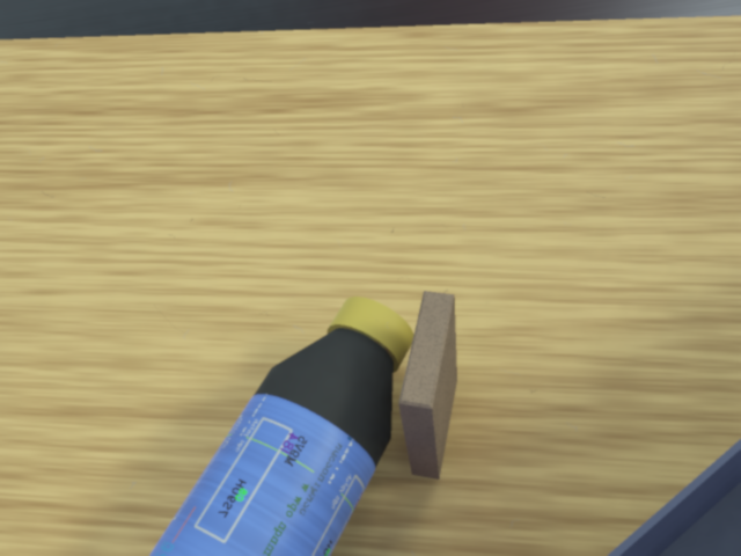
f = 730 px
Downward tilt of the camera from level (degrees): 55
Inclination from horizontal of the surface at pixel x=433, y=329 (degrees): 0
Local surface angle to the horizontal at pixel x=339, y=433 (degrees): 38
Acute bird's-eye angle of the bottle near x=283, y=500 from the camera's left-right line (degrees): 62
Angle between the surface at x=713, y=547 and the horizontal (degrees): 0
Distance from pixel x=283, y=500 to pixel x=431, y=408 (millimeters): 52
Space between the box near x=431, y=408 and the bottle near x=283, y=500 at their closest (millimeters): 6
